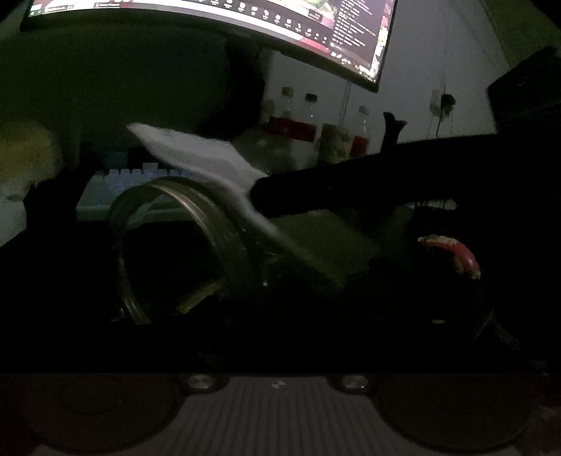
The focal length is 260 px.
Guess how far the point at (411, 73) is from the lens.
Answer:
Around 0.719 m.
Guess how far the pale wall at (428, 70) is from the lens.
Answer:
Around 0.747 m.
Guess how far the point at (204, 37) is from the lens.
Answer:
Around 0.405 m.
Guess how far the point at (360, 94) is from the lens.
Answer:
Around 0.674 m.
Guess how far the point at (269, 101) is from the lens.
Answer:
Around 0.572 m.
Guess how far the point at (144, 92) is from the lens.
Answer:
Around 0.411 m.
